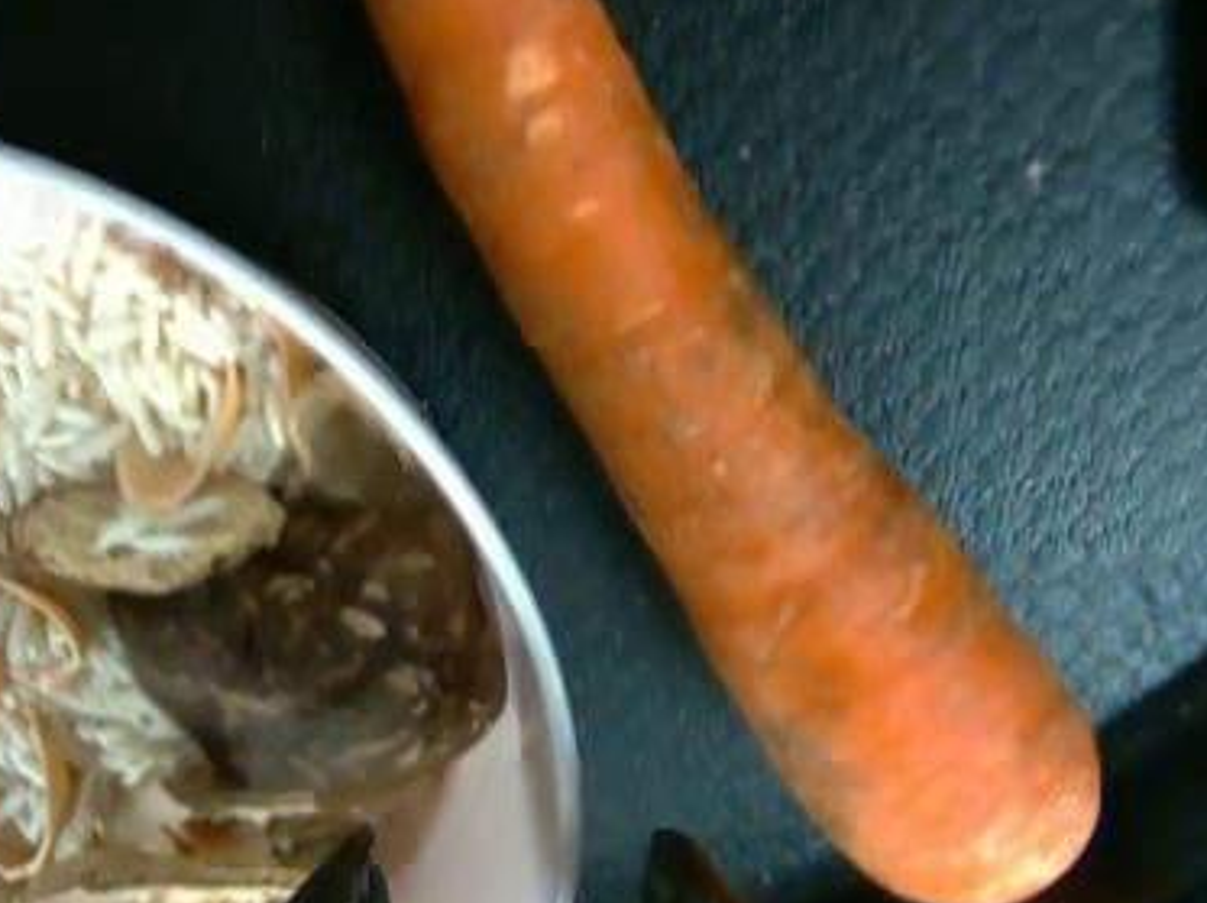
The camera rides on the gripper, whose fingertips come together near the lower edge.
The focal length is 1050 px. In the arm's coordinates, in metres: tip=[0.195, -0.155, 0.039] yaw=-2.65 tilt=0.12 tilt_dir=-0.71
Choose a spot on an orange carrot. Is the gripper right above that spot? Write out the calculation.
Orange carrot: pixel (920, 723)
Where the gripper would land: (516, 842)
Error right in the image ≈ 0.041 m
Error up in the image ≈ 0.009 m
Image right, in the arm's axes = (cos(yaw), sin(yaw)) = (cos(-2.65), sin(-2.65)) = (-0.882, -0.472)
Image up, in the arm's axes = (-sin(yaw), cos(yaw)) = (0.472, -0.882)
Move = error right × image right + error up × image up = 0.041 × (-0.882, -0.472) + 0.009 × (0.472, -0.882) = (-0.032, -0.027) m
Target = tip + move = (0.195, -0.155) + (-0.032, -0.027) = (0.163, -0.182) m
Distance to move = √((-0.032)² + (-0.027)²) = 0.042 m
Lined up (within 0.02 m)? 0.042 ≥ 0.02, so no
